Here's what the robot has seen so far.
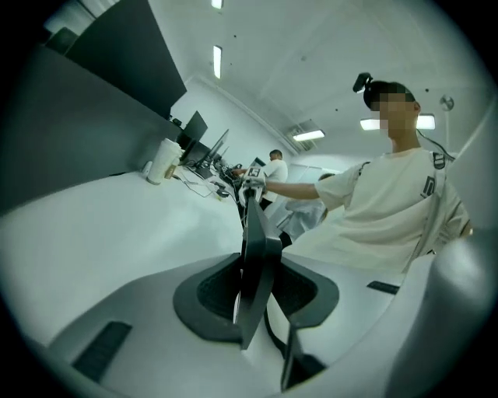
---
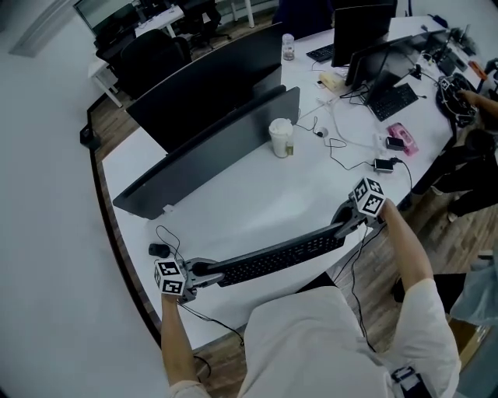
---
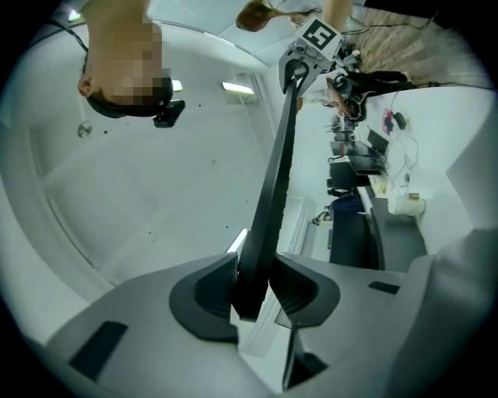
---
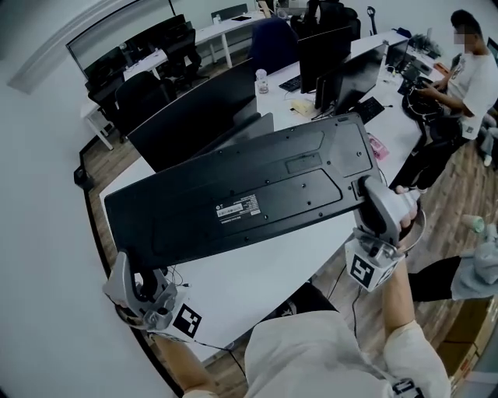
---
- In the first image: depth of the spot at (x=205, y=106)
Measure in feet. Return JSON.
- {"estimate_ft": 11.1}
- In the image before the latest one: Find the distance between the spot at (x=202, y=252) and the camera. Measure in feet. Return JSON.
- {"estimate_ft": 7.9}
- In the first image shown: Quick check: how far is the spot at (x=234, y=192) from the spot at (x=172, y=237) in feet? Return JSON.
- {"estimate_ft": 3.9}
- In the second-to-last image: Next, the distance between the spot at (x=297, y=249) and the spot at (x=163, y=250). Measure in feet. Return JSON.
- {"estimate_ft": 11.4}
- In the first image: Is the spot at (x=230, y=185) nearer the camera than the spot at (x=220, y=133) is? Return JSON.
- {"estimate": true}
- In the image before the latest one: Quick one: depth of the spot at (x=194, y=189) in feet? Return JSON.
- {"estimate_ft": 7.6}
